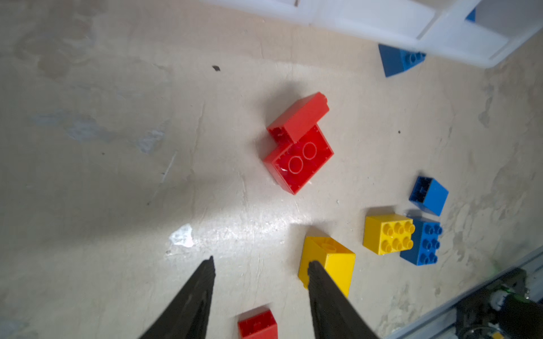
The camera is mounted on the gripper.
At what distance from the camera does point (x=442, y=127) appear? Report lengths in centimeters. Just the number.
23.8
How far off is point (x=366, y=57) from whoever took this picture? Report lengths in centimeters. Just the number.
18.9
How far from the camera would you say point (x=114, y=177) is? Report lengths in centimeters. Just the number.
12.5
